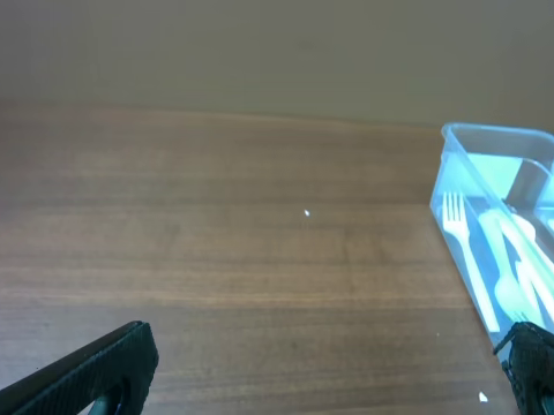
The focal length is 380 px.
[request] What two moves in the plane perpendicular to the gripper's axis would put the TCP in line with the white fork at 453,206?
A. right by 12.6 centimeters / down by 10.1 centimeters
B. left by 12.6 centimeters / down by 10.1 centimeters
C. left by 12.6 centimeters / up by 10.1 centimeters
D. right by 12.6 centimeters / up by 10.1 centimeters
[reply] A.
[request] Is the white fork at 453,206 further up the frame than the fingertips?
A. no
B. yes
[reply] B.
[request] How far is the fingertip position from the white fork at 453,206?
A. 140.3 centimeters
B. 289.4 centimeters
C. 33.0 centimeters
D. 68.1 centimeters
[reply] C.
